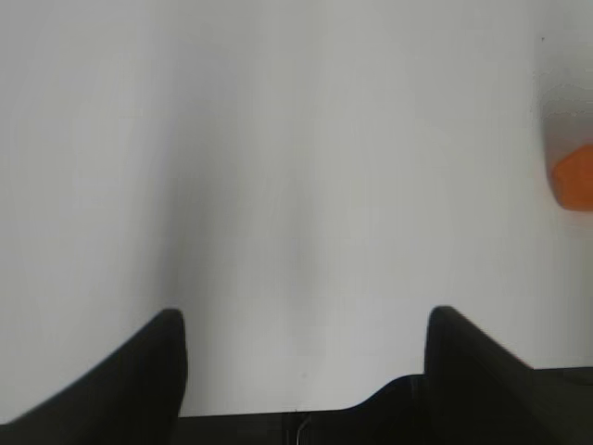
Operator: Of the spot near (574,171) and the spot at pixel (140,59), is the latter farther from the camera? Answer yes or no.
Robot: Yes
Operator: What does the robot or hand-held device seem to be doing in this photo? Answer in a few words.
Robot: Moving above a pale surface
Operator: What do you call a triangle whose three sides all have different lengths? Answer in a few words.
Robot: A scalene triangle
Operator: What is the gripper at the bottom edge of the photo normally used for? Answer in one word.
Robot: Grasping
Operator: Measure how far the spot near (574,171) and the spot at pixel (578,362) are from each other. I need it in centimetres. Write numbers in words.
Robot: Fourteen centimetres
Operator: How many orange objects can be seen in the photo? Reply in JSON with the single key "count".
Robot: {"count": 1}
